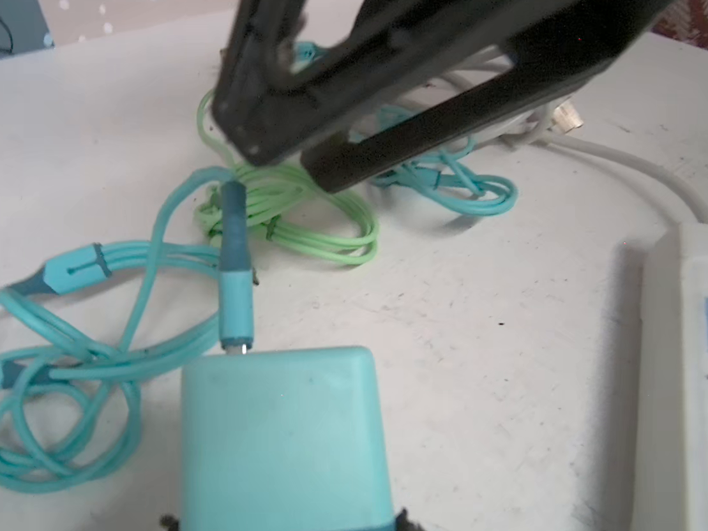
the spot at pixel x=701, y=394 to the teal charger at x=275, y=445 depth separation (m): 0.087
the spot at pixel x=244, y=22 distance from viewpoint (m): 0.074
camera-to-spot at pixel x=473, y=193 distance (m): 0.282
closest to lens, the spot at pixel x=126, y=163 or the spot at pixel x=18, y=275: spot at pixel x=18, y=275
camera range to the spot at pixel x=671, y=217 (m): 0.289
the spot at pixel x=474, y=221 z distance from camera (m): 0.263
est. distance the teal charger at x=275, y=445 to the spot at pixel x=244, y=22 (m): 0.070
